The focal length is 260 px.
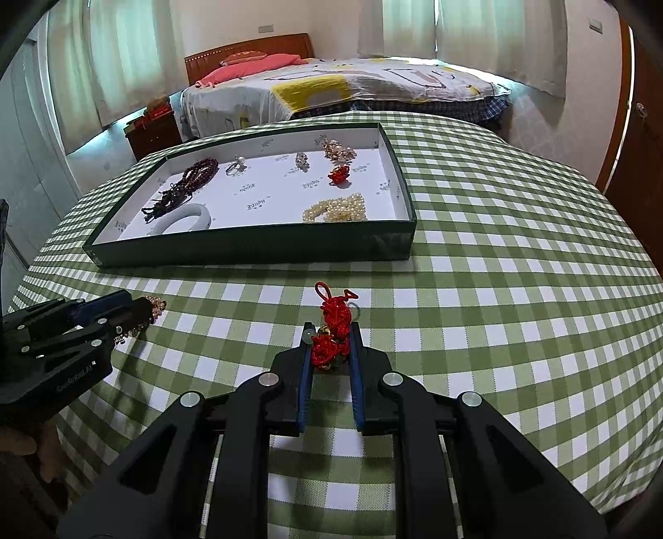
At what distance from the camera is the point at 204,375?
12.7 cm

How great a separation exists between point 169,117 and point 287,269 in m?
2.210

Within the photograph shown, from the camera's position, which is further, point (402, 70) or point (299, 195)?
point (402, 70)

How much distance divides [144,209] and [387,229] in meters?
0.277

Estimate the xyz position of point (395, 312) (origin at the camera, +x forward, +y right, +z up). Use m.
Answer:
(0.147, 0.037, -0.027)

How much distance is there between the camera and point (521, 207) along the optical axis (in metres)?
0.211

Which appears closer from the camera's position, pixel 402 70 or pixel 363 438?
pixel 363 438

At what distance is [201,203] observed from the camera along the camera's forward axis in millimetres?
252

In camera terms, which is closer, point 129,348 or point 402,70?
point 129,348

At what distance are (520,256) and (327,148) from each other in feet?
0.788

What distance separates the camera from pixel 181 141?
169.8 centimetres

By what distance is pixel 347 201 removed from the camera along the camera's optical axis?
0.607 feet

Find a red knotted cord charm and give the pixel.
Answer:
(333,328)

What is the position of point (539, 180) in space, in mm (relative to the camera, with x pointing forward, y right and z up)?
(253, 289, 121)

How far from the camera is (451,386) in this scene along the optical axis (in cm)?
11.3

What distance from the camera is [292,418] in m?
0.062

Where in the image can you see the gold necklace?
(156, 306)

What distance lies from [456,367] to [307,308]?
0.310ft

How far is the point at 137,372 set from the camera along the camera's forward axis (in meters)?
0.125

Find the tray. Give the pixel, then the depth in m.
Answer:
(256, 251), 0.173 m
